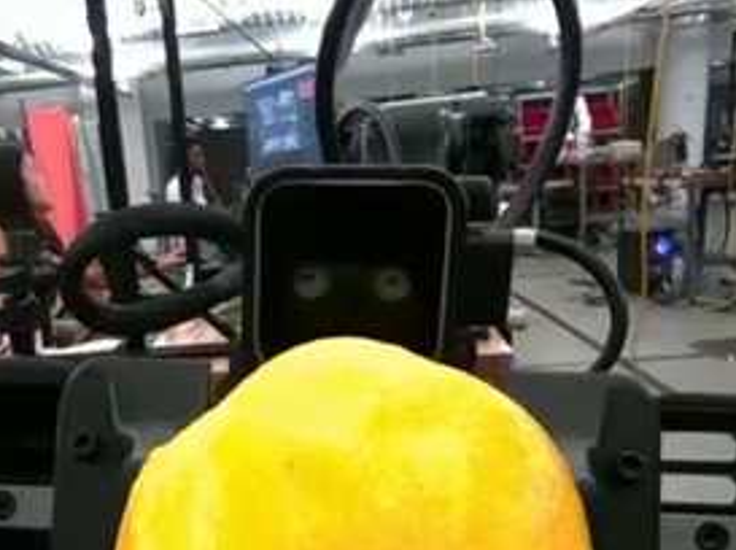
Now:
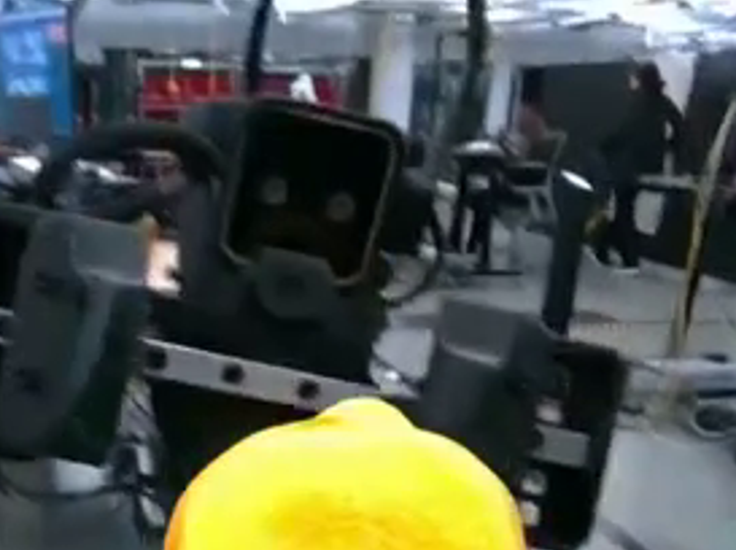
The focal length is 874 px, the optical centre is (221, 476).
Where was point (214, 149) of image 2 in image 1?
moved
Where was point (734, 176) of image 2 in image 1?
out of view
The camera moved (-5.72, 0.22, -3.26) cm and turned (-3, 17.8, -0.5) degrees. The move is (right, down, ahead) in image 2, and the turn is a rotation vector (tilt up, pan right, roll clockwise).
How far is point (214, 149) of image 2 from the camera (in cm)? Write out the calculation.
Same point in image 1: it moved, so can't triangulate
Depth ≈ 24.2 cm
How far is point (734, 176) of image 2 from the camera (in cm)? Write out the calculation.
Same point in image 1: out of view, so can't triangulate
Depth ≈ 360.0 cm
